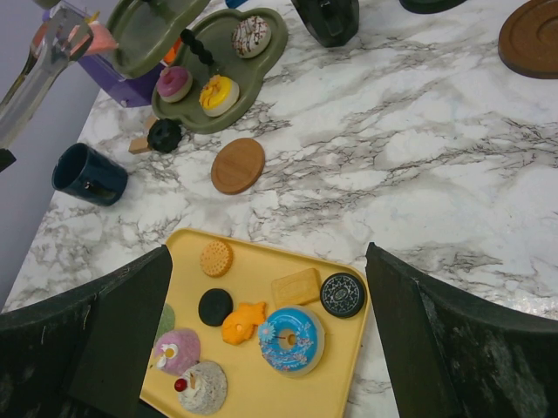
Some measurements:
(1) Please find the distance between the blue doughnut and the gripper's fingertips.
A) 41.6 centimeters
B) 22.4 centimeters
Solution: B)
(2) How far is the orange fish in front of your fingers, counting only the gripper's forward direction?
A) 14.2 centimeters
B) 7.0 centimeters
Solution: B)
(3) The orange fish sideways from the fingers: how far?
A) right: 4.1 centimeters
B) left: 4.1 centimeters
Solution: B)
